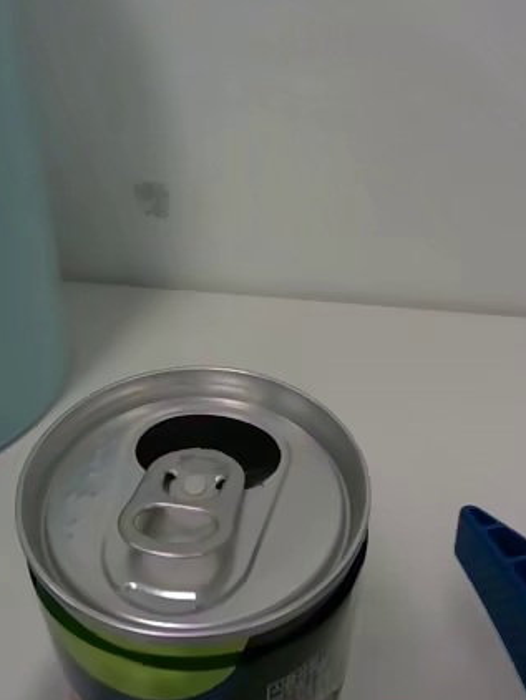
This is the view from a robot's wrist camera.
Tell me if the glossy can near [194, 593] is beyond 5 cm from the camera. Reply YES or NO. YES
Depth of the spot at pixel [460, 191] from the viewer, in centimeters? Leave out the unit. 29.6
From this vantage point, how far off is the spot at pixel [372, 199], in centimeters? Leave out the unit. 30.3
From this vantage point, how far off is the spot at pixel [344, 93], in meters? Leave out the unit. 0.278
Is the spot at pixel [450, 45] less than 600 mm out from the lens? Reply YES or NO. YES
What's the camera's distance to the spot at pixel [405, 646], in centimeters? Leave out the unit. 18.4
